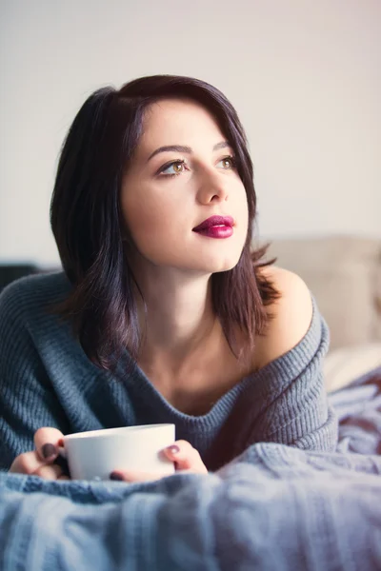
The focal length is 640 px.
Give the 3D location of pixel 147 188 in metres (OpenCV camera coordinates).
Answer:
(-0.06, -0.13, 0.84)

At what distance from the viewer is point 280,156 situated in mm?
1856

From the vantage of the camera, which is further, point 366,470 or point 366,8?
point 366,8

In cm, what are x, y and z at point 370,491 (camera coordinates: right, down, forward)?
(12, 14, 44)

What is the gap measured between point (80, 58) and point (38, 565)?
1.71 meters

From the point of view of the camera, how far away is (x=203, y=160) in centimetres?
83

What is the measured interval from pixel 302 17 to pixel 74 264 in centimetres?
125

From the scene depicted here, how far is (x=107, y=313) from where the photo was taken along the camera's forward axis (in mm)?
905

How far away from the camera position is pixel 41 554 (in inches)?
17.1

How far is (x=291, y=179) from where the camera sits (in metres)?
1.86

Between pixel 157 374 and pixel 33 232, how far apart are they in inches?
44.1

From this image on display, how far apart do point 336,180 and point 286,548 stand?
1587 mm

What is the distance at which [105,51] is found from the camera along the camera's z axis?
1.88 metres

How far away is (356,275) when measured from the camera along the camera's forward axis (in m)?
1.63

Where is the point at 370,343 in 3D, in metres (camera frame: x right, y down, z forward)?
(0.45, 0.15, 1.61)

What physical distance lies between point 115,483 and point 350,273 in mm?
1206

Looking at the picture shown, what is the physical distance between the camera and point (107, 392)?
3.19ft

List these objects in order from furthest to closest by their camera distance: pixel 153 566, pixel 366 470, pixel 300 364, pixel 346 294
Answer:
pixel 346 294, pixel 300 364, pixel 366 470, pixel 153 566

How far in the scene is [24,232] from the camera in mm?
1972

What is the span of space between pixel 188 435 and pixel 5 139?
1.34m

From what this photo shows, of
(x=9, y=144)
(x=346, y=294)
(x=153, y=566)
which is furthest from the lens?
(x=9, y=144)

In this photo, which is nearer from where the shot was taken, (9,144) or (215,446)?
(215,446)

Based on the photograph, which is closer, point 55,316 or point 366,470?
point 366,470
